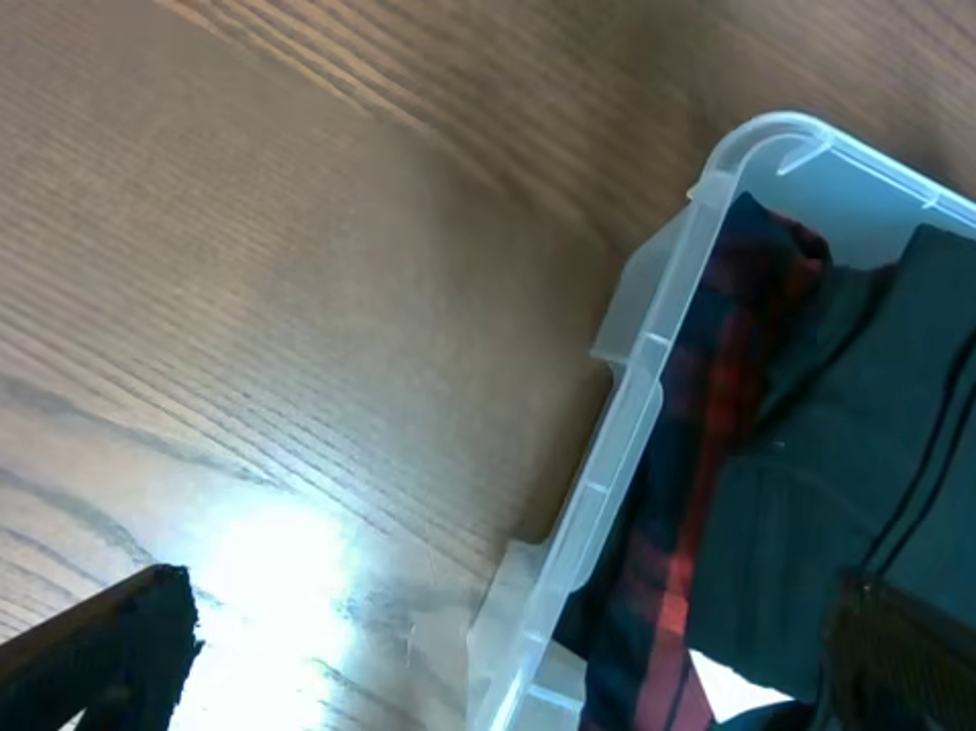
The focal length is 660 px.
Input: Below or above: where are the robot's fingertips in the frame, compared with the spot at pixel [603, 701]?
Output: Above.
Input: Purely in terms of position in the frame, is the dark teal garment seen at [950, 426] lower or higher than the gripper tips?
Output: Higher.
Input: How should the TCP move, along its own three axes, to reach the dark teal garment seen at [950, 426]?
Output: 147 millimeters to the right, 37 millimeters down and 111 millimeters forward.
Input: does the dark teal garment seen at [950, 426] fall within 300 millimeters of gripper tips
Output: Yes.
